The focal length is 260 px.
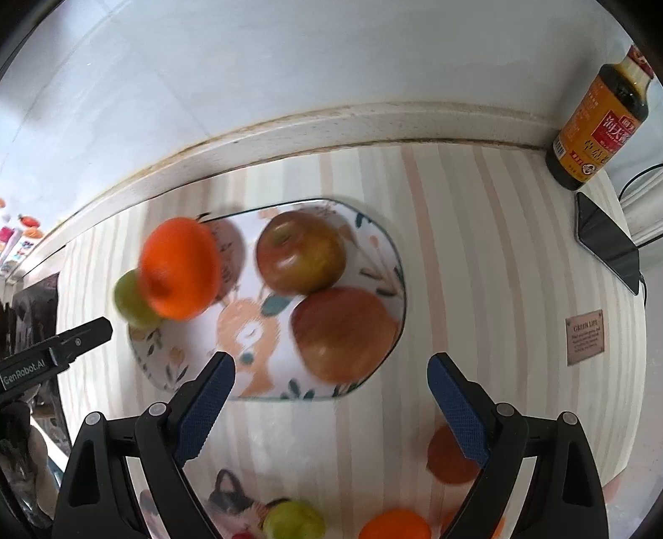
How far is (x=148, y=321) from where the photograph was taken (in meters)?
0.194

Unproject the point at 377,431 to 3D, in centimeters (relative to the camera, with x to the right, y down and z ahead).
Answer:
(3.9, 13.3, 18.3)

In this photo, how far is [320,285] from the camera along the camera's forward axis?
0.565 ft

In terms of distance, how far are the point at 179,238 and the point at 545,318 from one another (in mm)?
323

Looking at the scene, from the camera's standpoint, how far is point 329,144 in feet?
0.827

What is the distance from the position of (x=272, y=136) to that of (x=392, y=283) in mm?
182

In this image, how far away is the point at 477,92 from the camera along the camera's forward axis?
18.1 centimetres

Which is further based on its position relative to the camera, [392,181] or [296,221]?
[392,181]

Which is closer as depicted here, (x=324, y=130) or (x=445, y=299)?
(x=445, y=299)

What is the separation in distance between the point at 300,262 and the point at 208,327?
12.5 cm

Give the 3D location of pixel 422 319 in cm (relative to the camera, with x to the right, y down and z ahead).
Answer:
(7.5, 4.0, 20.2)

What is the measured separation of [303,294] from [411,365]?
105 millimetres

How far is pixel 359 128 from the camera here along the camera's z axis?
230 mm

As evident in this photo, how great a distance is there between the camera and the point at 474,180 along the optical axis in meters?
0.225

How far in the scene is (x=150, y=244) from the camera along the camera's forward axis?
0.168 meters

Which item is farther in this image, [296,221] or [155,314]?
[155,314]

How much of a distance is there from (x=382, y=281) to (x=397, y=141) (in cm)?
15.8

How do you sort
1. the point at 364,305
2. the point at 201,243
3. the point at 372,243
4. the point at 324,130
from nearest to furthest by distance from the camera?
1. the point at 364,305
2. the point at 201,243
3. the point at 372,243
4. the point at 324,130

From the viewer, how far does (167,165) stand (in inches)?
9.42

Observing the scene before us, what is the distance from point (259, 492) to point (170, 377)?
14.5 centimetres

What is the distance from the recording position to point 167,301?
0.169 metres

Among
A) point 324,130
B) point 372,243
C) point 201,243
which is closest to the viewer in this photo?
point 201,243

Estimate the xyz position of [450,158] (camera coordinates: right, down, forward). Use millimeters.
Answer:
(123, -118, 235)
